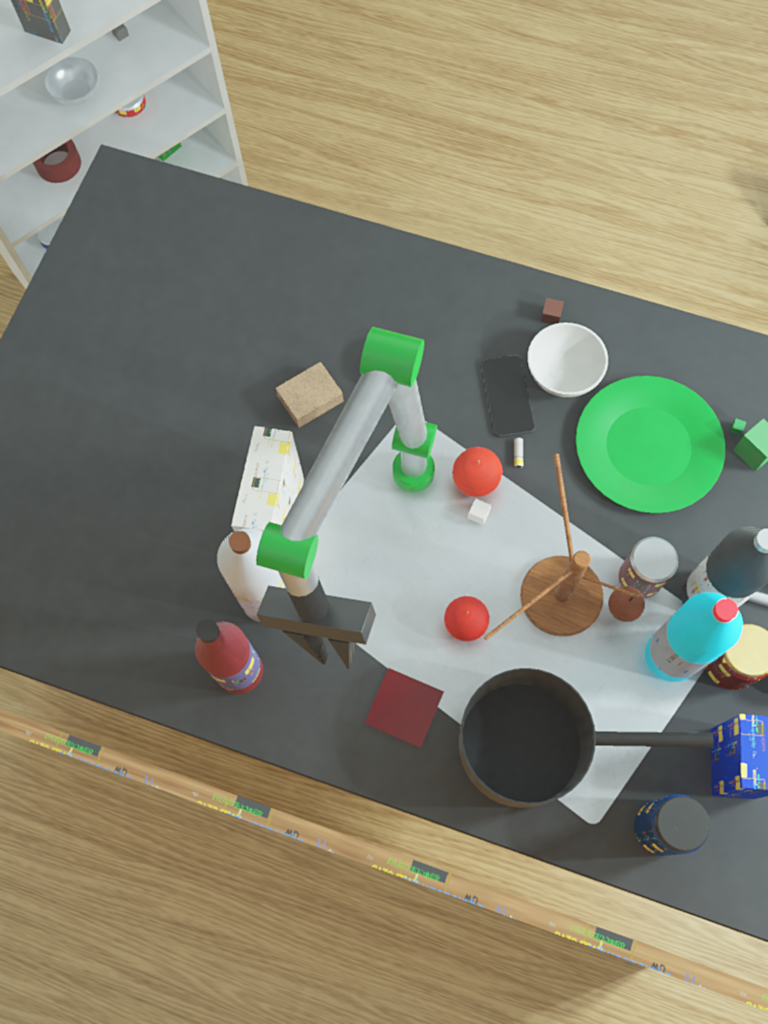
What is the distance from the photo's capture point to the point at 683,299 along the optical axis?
294.7cm

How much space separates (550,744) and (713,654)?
0.316m

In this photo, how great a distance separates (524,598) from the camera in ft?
5.711

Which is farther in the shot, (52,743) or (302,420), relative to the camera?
(302,420)

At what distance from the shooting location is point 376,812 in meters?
2.515

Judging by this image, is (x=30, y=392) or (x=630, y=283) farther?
(x=630, y=283)

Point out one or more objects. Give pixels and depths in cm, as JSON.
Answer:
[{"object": "pot", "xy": [540, 738], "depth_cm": 167.6}, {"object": "bowl", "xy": [567, 359], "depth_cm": 189.2}]

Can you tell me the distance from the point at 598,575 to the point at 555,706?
0.763 ft

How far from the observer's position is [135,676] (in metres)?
1.725

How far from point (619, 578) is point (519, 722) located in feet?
0.956

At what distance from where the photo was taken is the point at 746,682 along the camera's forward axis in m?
1.627

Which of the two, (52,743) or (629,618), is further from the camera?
(629,618)

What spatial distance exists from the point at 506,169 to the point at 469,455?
5.342 ft

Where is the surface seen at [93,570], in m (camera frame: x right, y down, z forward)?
(-0.488, 0.098, 1.785)

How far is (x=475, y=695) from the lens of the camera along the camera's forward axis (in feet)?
5.247

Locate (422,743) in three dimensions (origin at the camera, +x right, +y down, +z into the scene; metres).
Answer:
(0.061, 0.366, 1.679)

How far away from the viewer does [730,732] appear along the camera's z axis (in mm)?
1573

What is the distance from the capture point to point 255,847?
249.4 cm
